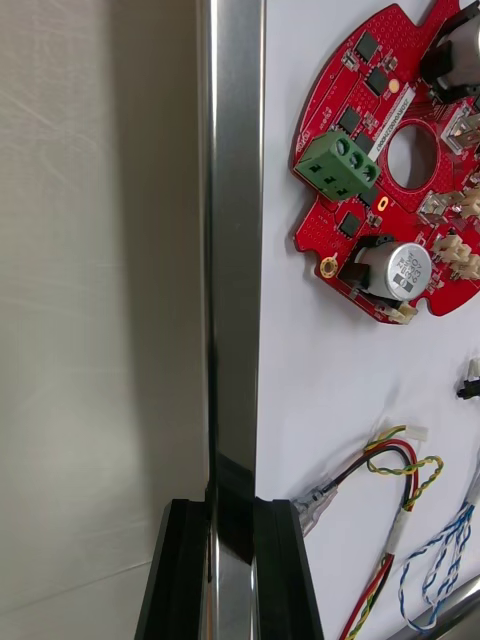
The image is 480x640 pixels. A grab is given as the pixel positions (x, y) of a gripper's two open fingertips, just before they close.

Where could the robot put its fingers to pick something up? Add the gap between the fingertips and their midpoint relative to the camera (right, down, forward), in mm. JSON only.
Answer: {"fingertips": [[306, 217], [362, 117]], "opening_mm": 34, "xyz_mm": [31, -46, 118]}

